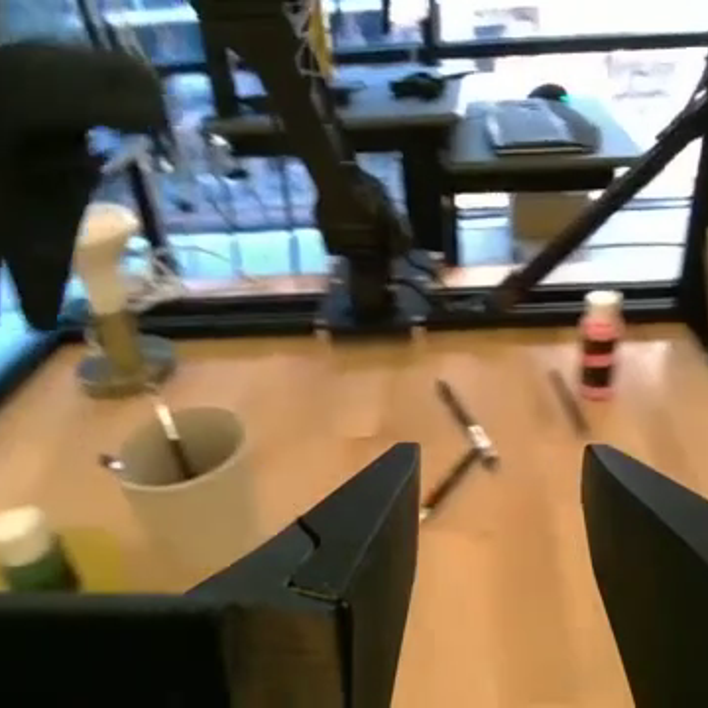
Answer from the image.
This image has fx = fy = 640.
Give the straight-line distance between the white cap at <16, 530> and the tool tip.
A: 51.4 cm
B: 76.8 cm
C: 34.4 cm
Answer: C
